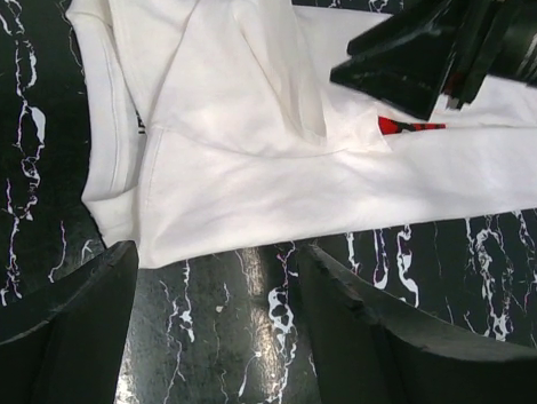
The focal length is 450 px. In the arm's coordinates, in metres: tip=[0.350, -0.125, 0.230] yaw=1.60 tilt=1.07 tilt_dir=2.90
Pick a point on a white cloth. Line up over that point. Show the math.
White cloth: at (261, 152)
Where the gripper would land: (92, 259)
Offset right in the picture ≈ 0.142 m
Offset up in the picture ≈ 0.099 m
Picture right, in the arm's axes = (cos(yaw), sin(yaw)) = (cos(1.60), sin(1.60)) = (-0.029, 1.000)
Picture up, in the arm's axes = (-sin(yaw), cos(yaw)) = (-1.000, -0.029)
Move = offset right × picture right + offset up × picture up = 0.142 × (-0.029, 1.000) + 0.099 × (-1.000, -0.029) = (-0.103, 0.139) m
Goal = tip + move = (0.350, -0.125) + (-0.103, 0.139) = (0.247, 0.014) m
Distance to move = √((-0.103)² + 0.139²) = 0.173 m
Lined up before the move (within 0.02 m)? 0.173 ≥ 0.02, so no
